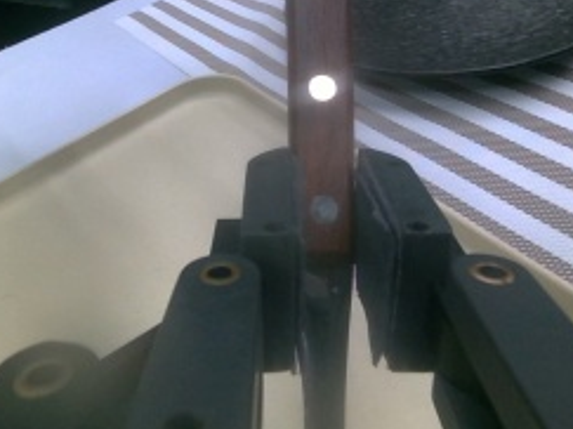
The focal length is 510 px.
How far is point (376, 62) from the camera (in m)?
0.28
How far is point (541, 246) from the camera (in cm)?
19.5
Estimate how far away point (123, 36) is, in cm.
41.0
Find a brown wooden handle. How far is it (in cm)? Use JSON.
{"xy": [321, 119], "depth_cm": 9.3}
